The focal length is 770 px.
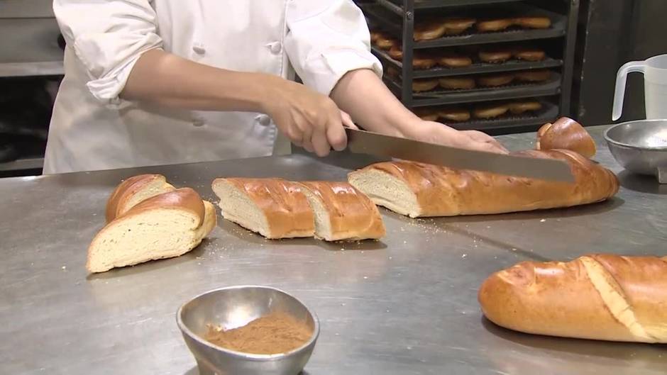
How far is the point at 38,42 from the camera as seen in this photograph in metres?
2.82

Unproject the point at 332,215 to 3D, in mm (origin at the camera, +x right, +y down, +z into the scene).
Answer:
(-2, 51, 1393)

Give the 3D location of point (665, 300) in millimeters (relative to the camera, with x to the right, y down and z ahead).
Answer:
(463, 158, 1079)

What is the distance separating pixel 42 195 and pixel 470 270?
0.89 meters

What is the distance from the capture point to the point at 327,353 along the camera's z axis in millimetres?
1082

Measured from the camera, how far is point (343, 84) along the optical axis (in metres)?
1.84

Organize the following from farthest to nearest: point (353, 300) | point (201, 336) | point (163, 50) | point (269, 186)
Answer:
point (163, 50), point (269, 186), point (353, 300), point (201, 336)

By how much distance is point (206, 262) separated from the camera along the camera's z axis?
134 cm

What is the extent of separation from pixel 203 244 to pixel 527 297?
60 cm

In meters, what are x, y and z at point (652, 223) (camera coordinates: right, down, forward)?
(0.62, 0.07, 1.49)

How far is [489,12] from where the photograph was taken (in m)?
2.99

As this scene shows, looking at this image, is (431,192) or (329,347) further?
(431,192)

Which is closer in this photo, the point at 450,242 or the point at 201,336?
the point at 201,336

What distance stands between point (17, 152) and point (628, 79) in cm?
235

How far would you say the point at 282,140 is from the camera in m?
2.04

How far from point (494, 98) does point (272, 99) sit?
1.41m

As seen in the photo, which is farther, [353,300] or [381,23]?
[381,23]

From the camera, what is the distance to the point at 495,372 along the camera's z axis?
1.05m

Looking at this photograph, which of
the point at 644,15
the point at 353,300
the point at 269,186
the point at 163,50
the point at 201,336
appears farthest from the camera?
the point at 644,15

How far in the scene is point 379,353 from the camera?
1.08 m

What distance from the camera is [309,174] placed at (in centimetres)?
172

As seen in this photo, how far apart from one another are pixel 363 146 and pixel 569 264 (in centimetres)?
59

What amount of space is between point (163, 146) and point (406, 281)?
33.0 inches
